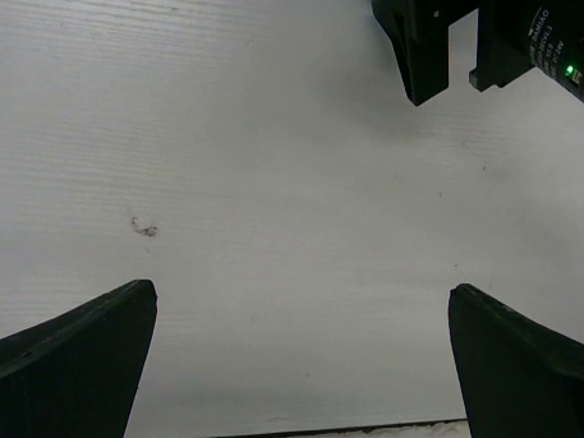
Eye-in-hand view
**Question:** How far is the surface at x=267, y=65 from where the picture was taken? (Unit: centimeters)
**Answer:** 31.0 cm

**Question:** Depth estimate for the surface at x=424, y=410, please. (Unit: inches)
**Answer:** 14.4 in

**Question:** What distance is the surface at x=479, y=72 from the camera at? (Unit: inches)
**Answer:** 9.5 in

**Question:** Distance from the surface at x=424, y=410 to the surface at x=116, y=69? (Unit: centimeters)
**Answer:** 31.3 cm

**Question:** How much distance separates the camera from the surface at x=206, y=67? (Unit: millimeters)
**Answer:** 302 mm

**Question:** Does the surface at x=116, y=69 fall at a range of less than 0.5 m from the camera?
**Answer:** Yep

